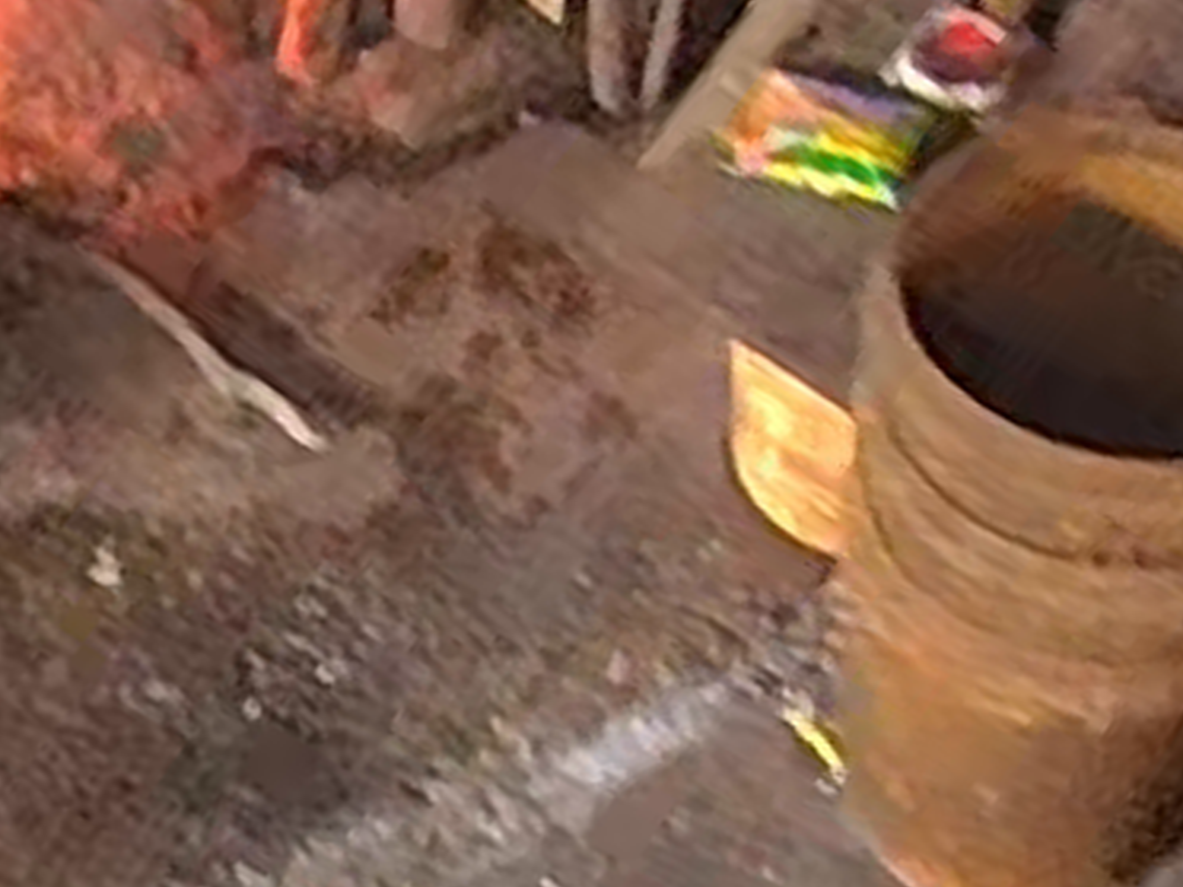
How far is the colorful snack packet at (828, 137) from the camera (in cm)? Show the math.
Edge pixels: (734, 109), (923, 159)
Physical size ≈ 15.2 cm
Apparent size = √((923 - 734)² + (159 - 109)²) = 196 px
Focal length ≈ 2070 px
Distance = focal length × physical size / apparent size = 2070 × 15.2 / 196 = 160.5 cm
